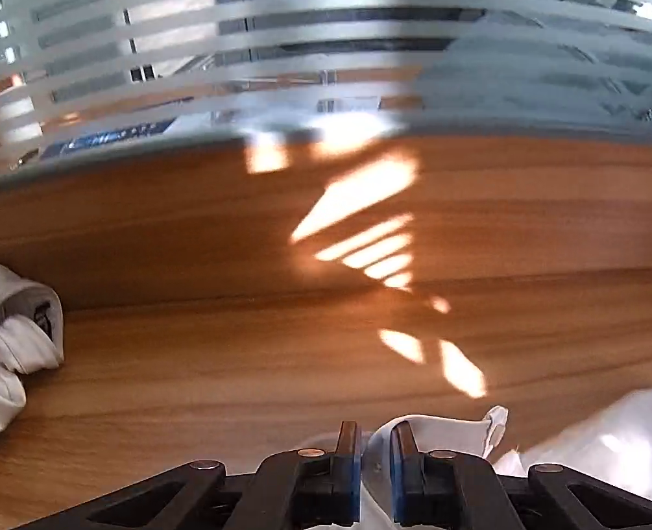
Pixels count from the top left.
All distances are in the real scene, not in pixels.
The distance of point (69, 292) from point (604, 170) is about 17 inches.
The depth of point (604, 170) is 12 inches.
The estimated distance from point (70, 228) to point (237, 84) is 7 inches.
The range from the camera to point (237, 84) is 11 inches.
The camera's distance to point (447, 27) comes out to 10 inches.
